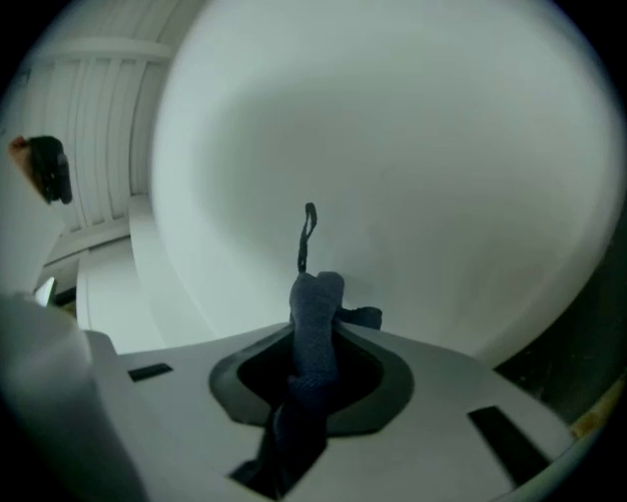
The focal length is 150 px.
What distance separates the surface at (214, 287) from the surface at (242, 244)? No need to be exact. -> 23 centimetres
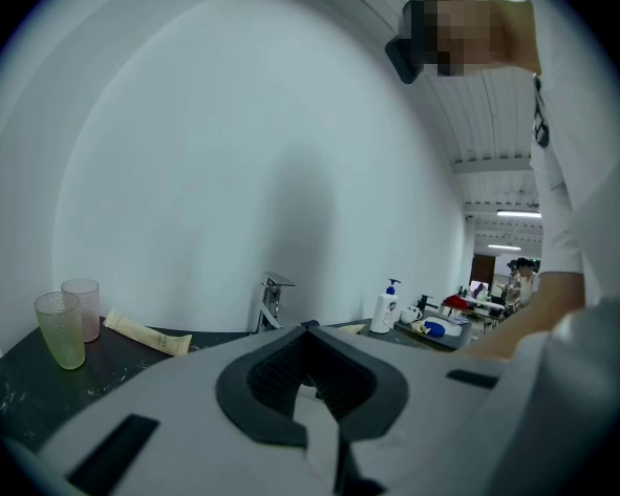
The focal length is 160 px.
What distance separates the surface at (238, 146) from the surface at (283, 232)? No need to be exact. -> 25 centimetres
